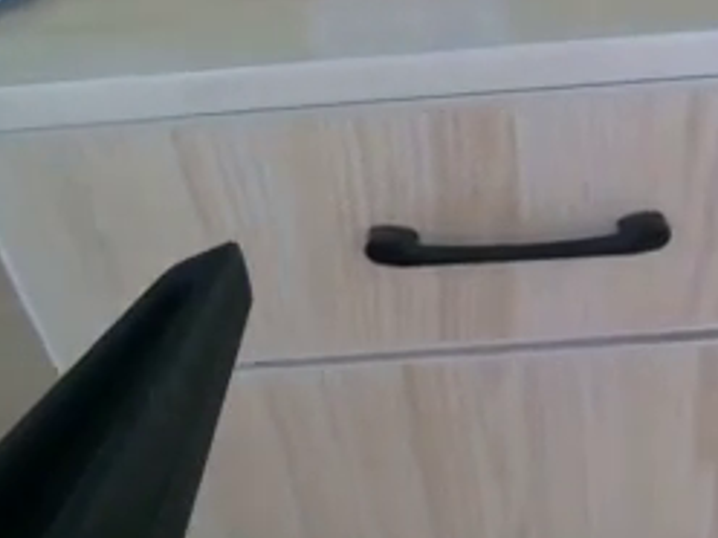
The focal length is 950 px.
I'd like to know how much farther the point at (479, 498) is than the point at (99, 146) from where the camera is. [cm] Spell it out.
Twelve centimetres

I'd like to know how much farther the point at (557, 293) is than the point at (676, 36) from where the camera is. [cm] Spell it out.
Seven centimetres

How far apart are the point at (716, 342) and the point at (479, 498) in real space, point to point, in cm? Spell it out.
Sixteen centimetres

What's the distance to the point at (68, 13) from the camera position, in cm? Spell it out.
Forty-three centimetres

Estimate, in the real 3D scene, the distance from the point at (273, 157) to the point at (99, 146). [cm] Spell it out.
Six centimetres

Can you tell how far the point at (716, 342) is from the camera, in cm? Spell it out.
Forty-two centimetres

